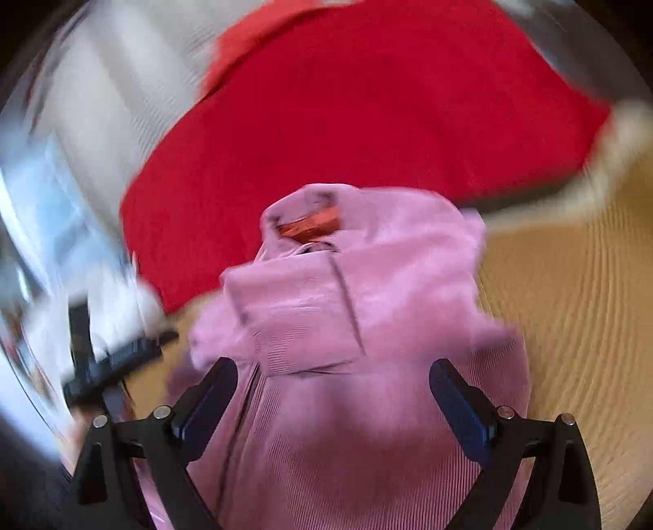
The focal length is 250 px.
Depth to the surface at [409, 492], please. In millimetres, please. 124 mm.
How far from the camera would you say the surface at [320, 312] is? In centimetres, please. 24.1 cm.
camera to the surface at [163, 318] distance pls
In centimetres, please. 59.9 cm.
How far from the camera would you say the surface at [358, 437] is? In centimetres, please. 17.9 cm.
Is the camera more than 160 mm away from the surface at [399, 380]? Yes.
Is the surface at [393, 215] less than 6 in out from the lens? No.
